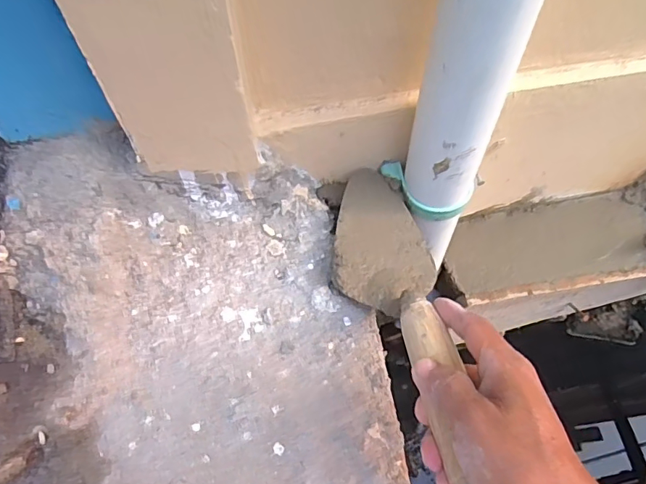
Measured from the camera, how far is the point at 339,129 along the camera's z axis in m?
0.416

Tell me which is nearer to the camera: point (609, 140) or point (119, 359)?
point (119, 359)

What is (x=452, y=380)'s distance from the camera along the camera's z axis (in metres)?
0.275

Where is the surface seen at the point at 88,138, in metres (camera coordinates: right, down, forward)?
(-0.183, -0.081, 0.388)

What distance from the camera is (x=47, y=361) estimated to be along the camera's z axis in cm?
36.0

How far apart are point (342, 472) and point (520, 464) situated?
15.0 cm

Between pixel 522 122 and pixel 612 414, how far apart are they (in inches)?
37.39

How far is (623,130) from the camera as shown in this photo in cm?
50.2

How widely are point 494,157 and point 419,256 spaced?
0.145m

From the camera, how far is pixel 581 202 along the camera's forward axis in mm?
597

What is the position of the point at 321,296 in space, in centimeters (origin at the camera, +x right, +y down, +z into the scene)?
(-0.1, 4.6, 40.5)

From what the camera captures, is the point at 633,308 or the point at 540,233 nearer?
the point at 540,233

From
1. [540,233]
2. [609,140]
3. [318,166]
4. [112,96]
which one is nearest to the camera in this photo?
[112,96]

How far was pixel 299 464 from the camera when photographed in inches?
13.58

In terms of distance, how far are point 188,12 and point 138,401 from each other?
0.267 meters

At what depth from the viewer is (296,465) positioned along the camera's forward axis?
1.131 ft

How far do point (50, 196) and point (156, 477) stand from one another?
0.226 meters

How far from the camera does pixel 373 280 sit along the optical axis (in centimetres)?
40.8

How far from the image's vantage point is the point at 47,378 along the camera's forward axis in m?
0.356

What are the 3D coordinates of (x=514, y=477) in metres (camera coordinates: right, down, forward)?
(0.092, 0.114, 0.231)

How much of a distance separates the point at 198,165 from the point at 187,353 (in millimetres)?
148

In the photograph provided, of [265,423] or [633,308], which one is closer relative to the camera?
[265,423]

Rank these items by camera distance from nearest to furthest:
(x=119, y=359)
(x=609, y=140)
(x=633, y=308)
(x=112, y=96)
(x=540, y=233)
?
1. (x=112, y=96)
2. (x=119, y=359)
3. (x=609, y=140)
4. (x=540, y=233)
5. (x=633, y=308)
